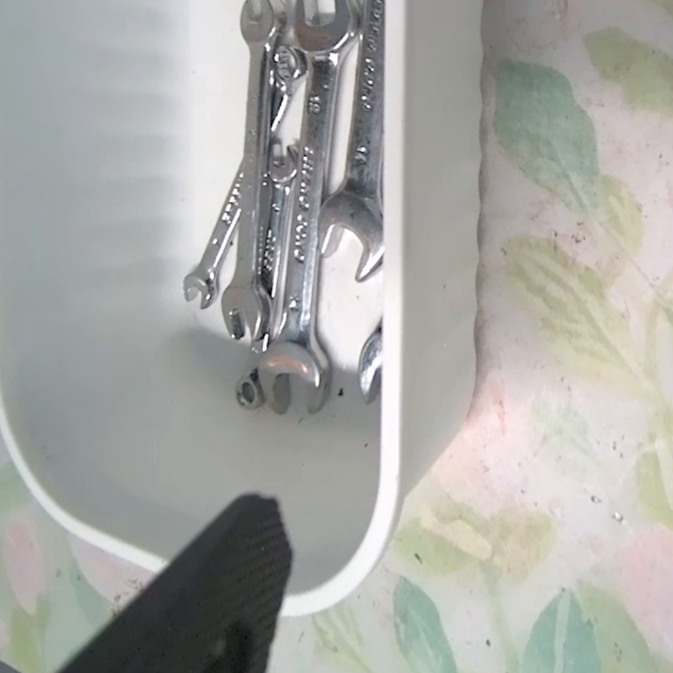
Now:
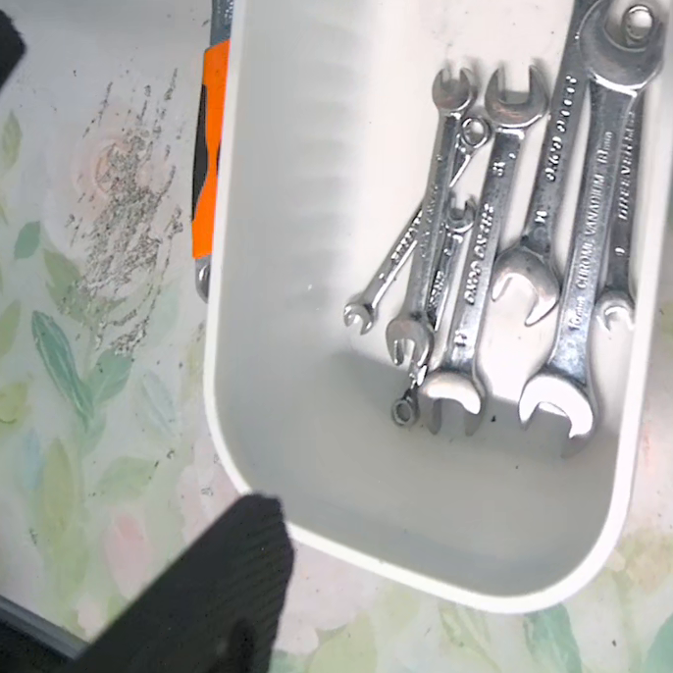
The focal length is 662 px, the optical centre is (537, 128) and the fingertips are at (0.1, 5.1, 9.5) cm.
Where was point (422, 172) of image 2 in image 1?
[240, 117]
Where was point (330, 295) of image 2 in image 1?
[165, 268]
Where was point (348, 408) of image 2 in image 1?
[193, 392]
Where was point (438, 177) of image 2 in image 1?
[255, 121]
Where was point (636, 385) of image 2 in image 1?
[392, 327]
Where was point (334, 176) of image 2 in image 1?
[155, 134]
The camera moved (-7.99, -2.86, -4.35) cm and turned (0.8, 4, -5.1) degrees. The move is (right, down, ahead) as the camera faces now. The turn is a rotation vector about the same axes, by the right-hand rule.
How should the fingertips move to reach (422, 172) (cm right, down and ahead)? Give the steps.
In image 1: (240, 117)
Lens distortion: small
Corrected for the turn = (240, 117) rotated by (-0.8, -4, 5.1) degrees = (185, 97)
Shift in x = 185 - 422 = -237 px
Pixels from centre = 185 - 537 = -352 px
Depth = (focal length * move right - pixels from centre * move ahead) / shift = (662 * (-7.99) - (-352) * (-4.35)) / (-237) = (-5289.38 - 1531.2) / (-237) = -6820.58 / (-237) = 28.8 cm
Right of the camera = (x - centre x) * depth / focal length = (422 - 537) * 28.8 / 662 = -5.0 cm
Down from the camera = (y - centre y) * depth / focal length = (172 - 128) * 28.8 / 662 = 1.9 cm
From the fingertips = (right, down, depth) - fingertips = (-5.0, 1.9, 28.8) - (0.1, 5.1, 9.5) = (-5.1, -3.2, 19.3) cm
Would closing now pinch that exact spot? no
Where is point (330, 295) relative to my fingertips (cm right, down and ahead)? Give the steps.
In image 1: (165, 268)
Lens distortion: small
Corrected for the turn = (165, 268) rotated by (-0.8, -4, 5.1) degrees = (88, 247)
Shift in x = 88 - 330 = -242 px
Pixels from centre = 88 - 537 = -449 px
Depth = (focal length * move right - pixels from centre * move ahead) / shift = (662 * (-7.99) - (-449) * (-4.35)) / (-242) = (-5289.38 - 1953.15) / (-242) = -7242.53 / (-242) = 29.9 cm
Right of the camera ~ -9.4 cm
Down from the camera ~ 7.1 cm
From the fingertips = (right, down, depth) - fingertips = (-9.4, 7.1, 29.9) - (0.1, 5.1, 9.5) = (-9.5, 2.0, 20.4) cm
Would closing now pinch that exact spot? no
